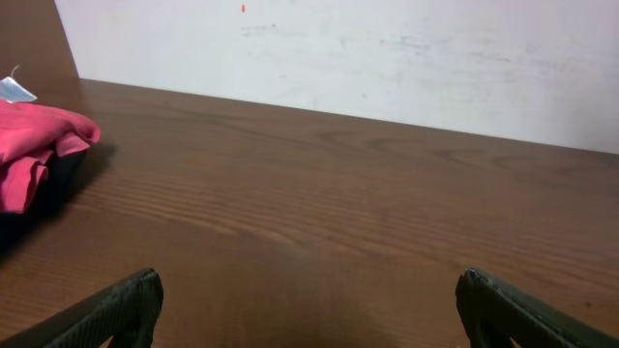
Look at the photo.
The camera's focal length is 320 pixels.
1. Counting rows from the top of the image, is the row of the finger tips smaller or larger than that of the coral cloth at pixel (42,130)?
larger
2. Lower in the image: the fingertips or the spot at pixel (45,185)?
the fingertips
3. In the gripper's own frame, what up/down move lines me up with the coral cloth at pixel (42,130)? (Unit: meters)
0.025 m down
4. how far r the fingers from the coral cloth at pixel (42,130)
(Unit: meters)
0.355 m
